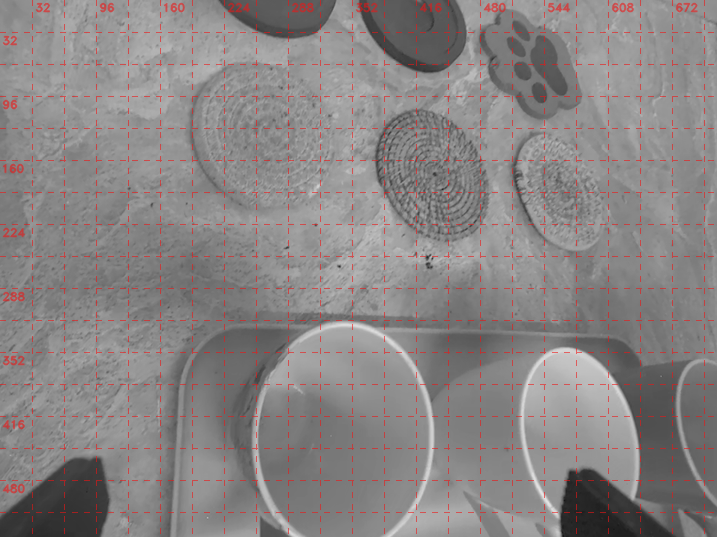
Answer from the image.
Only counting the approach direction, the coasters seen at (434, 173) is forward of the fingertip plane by 12 in.
